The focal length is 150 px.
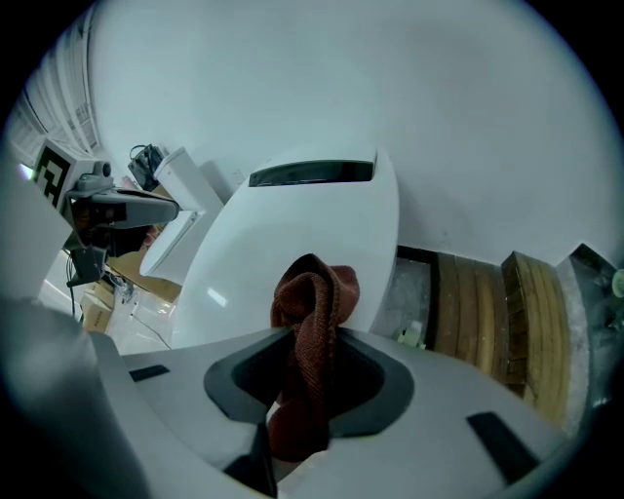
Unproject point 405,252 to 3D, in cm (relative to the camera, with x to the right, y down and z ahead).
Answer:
(42.6, -0.1, 60.9)

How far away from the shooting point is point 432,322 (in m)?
0.43

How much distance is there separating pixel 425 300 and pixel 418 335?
0.19 metres

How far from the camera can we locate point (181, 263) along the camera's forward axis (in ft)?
1.96

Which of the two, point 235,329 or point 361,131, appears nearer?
point 235,329

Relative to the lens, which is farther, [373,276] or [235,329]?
[235,329]

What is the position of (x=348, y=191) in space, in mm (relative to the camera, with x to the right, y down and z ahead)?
(59, -101, 225)

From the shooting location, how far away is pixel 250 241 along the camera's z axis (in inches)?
9.64

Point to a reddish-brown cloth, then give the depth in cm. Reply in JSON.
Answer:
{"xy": [310, 292], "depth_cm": 10.8}

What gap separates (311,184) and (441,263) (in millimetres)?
607

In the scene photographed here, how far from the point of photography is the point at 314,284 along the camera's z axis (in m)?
0.10

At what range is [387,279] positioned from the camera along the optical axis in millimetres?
148

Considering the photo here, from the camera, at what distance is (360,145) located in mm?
292

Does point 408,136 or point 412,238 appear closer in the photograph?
point 408,136

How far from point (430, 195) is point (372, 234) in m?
0.39

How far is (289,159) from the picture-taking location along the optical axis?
306 millimetres

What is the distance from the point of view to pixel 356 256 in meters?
0.17

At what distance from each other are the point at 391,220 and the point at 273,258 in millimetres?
173
